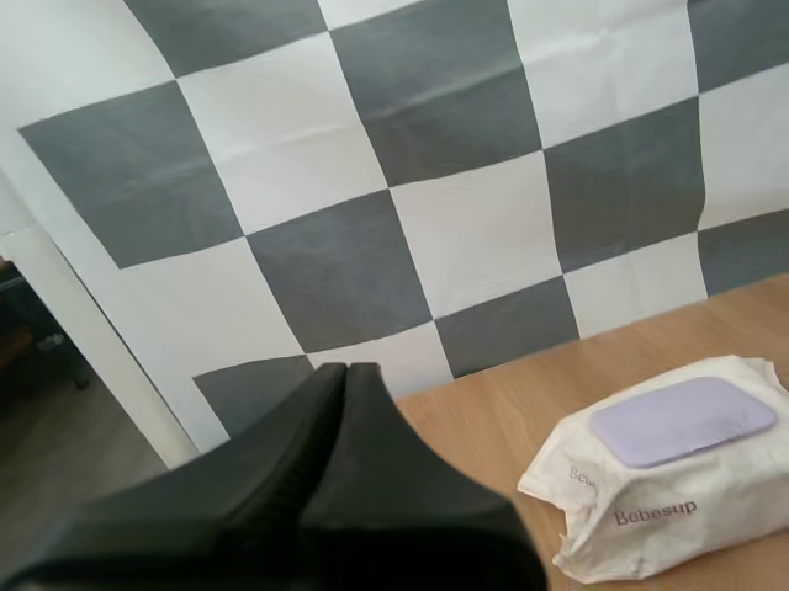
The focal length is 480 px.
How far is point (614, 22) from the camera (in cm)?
42.2
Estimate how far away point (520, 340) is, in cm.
56.1
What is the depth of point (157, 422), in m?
0.582
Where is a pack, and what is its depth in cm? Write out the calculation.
Position in the image: (660, 473)
Opposite edges: (633, 386), (694, 556)
Span in the image = √((694 - 633)² + (556 - 386)²) = 181 px
Actual span ≈ 12.3 cm
Depth = focal length × actual span / span in the image = 480 × 12.3 / 181 = 32.6 cm
